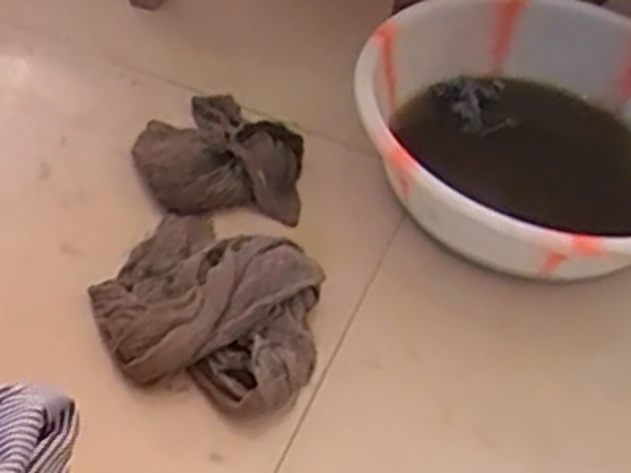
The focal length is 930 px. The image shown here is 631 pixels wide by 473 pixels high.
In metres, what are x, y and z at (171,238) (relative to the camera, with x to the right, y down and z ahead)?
(-0.130, 0.002, 0.831)

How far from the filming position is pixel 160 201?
2.796 feet

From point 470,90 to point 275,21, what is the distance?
321 millimetres

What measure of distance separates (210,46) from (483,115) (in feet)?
1.490

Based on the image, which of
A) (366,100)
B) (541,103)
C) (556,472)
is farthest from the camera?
(541,103)

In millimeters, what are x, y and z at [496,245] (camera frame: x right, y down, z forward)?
(148, 7, 786)

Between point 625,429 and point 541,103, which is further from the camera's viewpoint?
point 541,103

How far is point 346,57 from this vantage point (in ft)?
3.559

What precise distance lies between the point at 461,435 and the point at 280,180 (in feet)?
0.957

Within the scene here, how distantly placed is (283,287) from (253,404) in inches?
3.80

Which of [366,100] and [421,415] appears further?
[366,100]

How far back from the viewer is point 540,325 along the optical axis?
0.856m

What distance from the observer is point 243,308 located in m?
0.745

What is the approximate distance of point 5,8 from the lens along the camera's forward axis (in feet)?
3.489

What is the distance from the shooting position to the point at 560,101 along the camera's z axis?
3.560 feet

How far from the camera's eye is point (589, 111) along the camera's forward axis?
3.399 ft

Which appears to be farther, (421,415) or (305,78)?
(305,78)

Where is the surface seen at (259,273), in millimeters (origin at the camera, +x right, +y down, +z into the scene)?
(-45, 30, 751)

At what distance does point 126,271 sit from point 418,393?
26.8 cm

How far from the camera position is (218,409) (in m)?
0.726

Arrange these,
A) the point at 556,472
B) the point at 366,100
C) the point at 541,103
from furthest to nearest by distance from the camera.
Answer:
the point at 541,103 → the point at 366,100 → the point at 556,472

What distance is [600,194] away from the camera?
3.449 feet

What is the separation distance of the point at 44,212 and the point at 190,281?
178 mm
